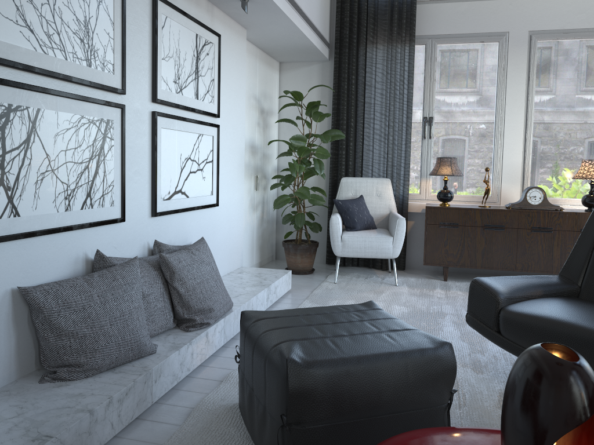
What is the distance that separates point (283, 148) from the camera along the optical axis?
194 inches

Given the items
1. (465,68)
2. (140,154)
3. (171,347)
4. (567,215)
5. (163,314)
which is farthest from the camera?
(465,68)

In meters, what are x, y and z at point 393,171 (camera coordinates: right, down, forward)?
(0.86, -0.27, 4.56)

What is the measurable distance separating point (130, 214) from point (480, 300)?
1590 mm

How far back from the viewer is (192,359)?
2.20 m

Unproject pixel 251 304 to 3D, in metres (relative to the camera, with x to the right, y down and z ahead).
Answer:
(-0.26, 0.58, 2.90)

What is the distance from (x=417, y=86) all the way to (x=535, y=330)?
10.1 ft

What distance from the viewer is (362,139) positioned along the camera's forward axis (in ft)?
15.1

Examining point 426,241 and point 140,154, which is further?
point 426,241

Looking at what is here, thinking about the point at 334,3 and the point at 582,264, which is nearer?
the point at 582,264

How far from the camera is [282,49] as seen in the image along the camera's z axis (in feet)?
14.2

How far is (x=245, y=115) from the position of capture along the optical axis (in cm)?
377

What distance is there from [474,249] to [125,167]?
2832mm

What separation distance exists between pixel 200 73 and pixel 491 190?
2.78 metres

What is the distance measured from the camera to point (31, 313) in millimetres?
1807

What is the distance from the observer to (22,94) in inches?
67.5

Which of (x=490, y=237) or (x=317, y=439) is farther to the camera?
(x=490, y=237)

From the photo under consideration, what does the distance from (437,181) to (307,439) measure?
11.5ft

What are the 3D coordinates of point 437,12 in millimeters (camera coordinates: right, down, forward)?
(1224, -1657, 4491)

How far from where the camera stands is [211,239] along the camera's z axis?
10.7 ft

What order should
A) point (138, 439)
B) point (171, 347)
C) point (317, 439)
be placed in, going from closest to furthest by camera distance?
1. point (317, 439)
2. point (138, 439)
3. point (171, 347)

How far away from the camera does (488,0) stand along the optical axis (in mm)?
4382

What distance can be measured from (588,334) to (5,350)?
198cm
